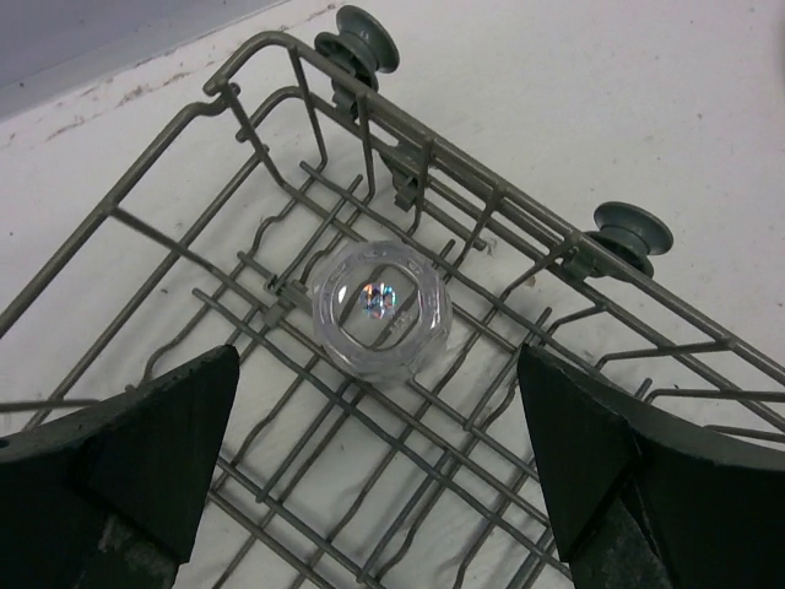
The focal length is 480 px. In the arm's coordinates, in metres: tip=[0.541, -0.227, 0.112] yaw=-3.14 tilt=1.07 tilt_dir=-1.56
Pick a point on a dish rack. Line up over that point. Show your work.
Dish rack: pixel (470, 465)
Spot straight below the gripper: (376, 381)
Offset right in the picture ≈ 0.043 m
Offset up in the picture ≈ -0.035 m
Picture right, in the arm's axes = (cos(yaw), sin(yaw)) = (cos(-3.14), sin(-3.14)) = (-1.000, -0.002)
Picture up, in the arm's axes = (-sin(yaw), cos(yaw)) = (0.002, -1.000)
Move = offset right × picture right + offset up × picture up = 0.043 × (-1.000, -0.002) + (-0.035) × (0.002, -1.000) = (-0.043, 0.035) m
New position = tip + move = (0.541, -0.227) + (-0.043, 0.035) = (0.498, -0.192) m
Distance to move = √((-0.043)² + 0.035²) = 0.055 m
Lined up before moving (within 0.02 m)? 0.055 ≥ 0.02, so no
